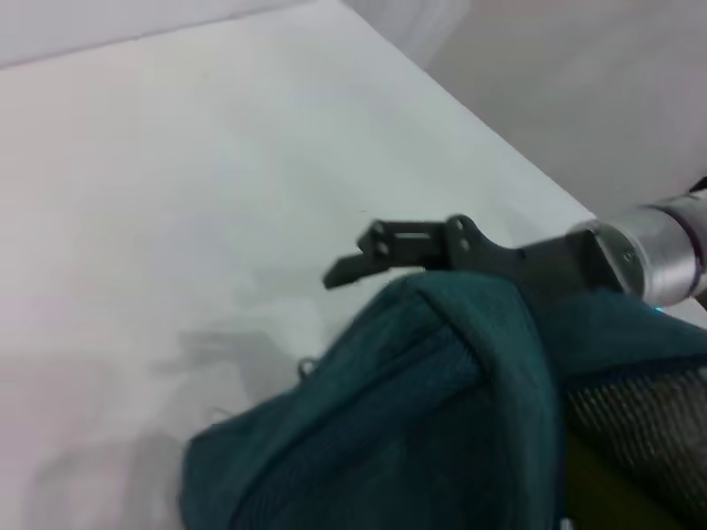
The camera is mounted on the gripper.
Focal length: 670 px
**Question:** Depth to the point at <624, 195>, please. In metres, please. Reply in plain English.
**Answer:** The point at <624, 195> lies at roughly 1.64 m from the camera.

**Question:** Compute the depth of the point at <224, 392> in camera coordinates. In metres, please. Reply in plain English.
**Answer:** From the viewpoint of this photo, the point at <224, 392> is 0.35 m away.

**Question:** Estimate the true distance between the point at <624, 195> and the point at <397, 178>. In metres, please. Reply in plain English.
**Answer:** The distance of the point at <624, 195> from the point at <397, 178> is about 1.22 m.

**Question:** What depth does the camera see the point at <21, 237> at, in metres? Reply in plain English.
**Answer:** The camera sees the point at <21, 237> at a depth of 0.34 m.

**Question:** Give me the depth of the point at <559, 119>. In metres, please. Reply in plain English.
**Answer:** The camera's distance to the point at <559, 119> comes out to 1.58 m.

